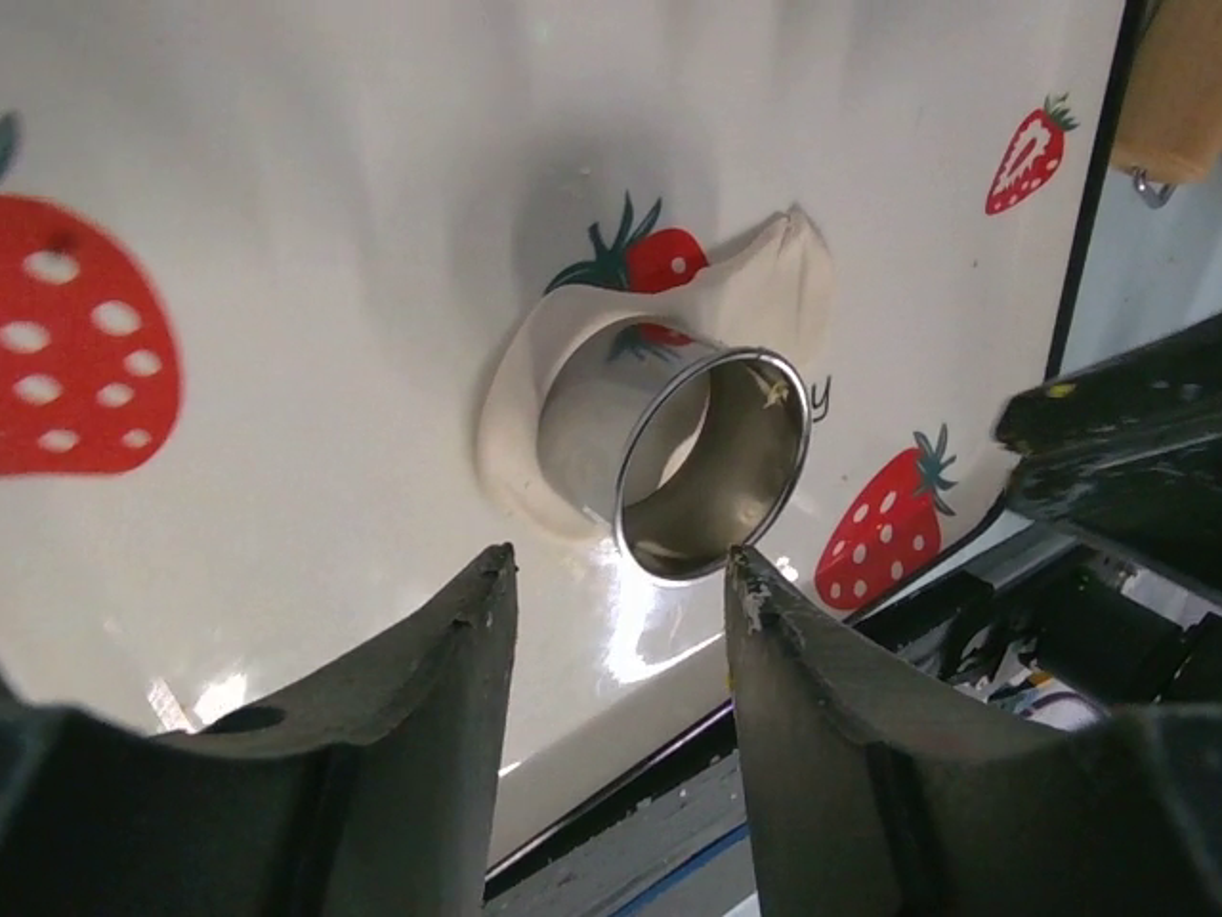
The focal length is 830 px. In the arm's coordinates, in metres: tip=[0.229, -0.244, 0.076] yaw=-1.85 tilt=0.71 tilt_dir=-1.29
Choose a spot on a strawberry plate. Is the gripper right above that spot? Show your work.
Strawberry plate: at (203, 224)
Where the gripper would land: (461, 433)
Gap right in the picture ≈ -0.044 m
Gap up in the picture ≈ 0.055 m
Picture right, in the arm's axes = (cos(yaw), sin(yaw)) = (cos(-1.85), sin(-1.85)) = (-0.276, -0.961)
Picture up, in the arm's axes = (-sin(yaw), cos(yaw)) = (0.961, -0.276)
Move = gap right · picture right + gap up · picture up = -0.044 · (-0.276, -0.961) + 0.055 · (0.961, -0.276) = (0.065, 0.027) m
Target = tip + move = (0.229, -0.244) + (0.065, 0.027) = (0.294, -0.217) m
Distance to move = √(0.065² + 0.027²) = 0.070 m
Lined up (within 0.02 m)? 0.070 ≥ 0.02, so no
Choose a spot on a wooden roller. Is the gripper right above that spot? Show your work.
Wooden roller: at (1209, 39)
Where the gripper would land: (461, 433)
Gap right in the picture ≈ 0.279 m
Gap up in the picture ≈ 0.077 m
Picture right, in the arm's axes = (cos(yaw), sin(yaw)) = (cos(-1.85), sin(-1.85)) = (-0.276, -0.961)
Picture up, in the arm's axes = (-sin(yaw), cos(yaw)) = (0.961, -0.276)
Move = gap right · picture right + gap up · picture up = 0.279 · (-0.276, -0.961) + 0.077 · (0.961, -0.276) = (-0.003, -0.289) m
Target = tip + move = (0.229, -0.244) + (-0.003, -0.289) = (0.226, -0.533) m
Distance to move = √((-0.003)² + (-0.289)²) = 0.289 m
Lined up (within 0.02 m)? 0.289 ≥ 0.02, so no
